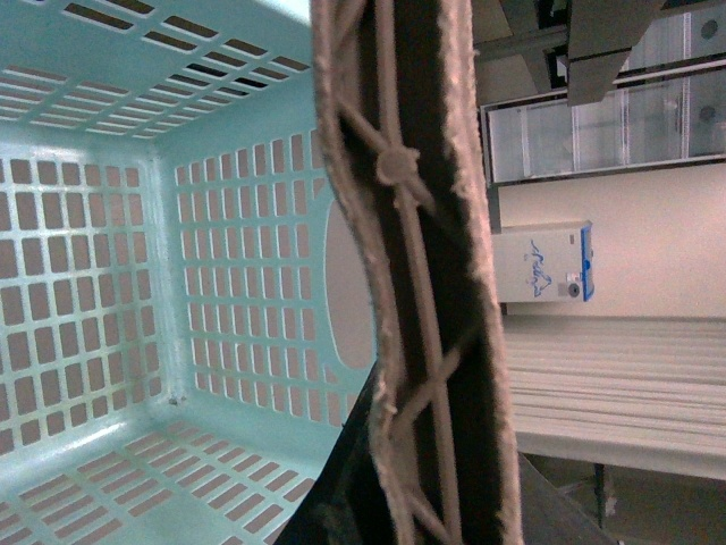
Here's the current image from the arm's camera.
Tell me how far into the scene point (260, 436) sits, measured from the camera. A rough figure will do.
31cm
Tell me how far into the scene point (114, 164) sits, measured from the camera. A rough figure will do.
31cm
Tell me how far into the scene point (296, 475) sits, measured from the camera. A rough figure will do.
28cm
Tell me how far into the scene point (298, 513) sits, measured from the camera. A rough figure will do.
7cm
